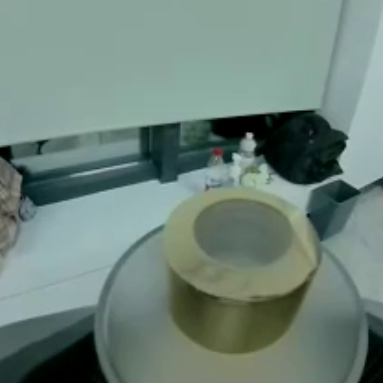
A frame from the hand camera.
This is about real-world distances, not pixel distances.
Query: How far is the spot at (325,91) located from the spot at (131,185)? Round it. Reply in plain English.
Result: Between the spot at (325,91) and the spot at (131,185), the distance is 112 cm.
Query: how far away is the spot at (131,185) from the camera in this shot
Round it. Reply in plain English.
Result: Seen from the camera, the spot at (131,185) lies at a depth of 117 cm.
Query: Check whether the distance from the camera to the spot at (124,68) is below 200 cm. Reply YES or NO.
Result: YES.
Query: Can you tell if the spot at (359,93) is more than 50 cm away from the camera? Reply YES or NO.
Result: YES.
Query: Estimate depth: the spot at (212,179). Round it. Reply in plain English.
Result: The distance from the camera to the spot at (212,179) is 104 cm.
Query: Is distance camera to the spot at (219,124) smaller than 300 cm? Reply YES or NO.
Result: YES.
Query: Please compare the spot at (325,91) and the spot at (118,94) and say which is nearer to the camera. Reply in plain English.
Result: Measured from the camera, the closer of the spot at (325,91) and the spot at (118,94) is the spot at (118,94).
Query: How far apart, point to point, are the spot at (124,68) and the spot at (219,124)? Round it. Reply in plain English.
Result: The vector from the spot at (124,68) to the spot at (219,124) has a length of 82 cm.
